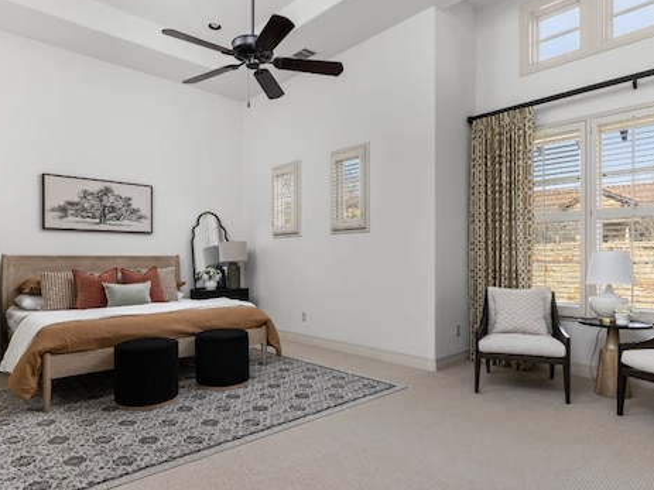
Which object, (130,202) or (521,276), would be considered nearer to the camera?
(521,276)

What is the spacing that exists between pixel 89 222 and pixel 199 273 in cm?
155

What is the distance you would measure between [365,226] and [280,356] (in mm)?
1773

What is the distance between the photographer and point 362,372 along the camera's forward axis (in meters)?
4.60

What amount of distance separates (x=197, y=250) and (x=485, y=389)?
170 inches

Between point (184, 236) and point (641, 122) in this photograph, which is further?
point (184, 236)

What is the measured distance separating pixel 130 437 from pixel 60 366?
3.25 ft

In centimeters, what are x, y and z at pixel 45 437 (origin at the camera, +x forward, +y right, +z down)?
(289, -179, 123)

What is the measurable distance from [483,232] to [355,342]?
6.39 ft

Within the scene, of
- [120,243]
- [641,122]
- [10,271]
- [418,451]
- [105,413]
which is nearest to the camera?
[418,451]

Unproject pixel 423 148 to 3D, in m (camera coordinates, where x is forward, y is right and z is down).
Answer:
(4.84, 1.00, -1.00)

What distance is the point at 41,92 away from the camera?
5.36 metres

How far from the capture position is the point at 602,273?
3.76m

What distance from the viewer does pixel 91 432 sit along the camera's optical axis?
2956mm

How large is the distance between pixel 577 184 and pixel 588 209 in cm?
28

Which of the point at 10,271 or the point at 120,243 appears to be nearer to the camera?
the point at 10,271

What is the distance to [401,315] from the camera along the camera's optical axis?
5.00 m

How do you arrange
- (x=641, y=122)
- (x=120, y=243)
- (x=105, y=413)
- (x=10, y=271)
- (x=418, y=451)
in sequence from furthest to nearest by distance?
(x=120, y=243), (x=10, y=271), (x=641, y=122), (x=105, y=413), (x=418, y=451)

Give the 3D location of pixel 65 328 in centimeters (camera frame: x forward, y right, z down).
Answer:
(349, -200, 64)

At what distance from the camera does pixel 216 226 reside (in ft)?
22.5

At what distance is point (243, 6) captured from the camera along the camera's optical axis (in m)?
5.06

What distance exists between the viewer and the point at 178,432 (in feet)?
9.73

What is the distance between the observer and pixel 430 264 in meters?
4.75
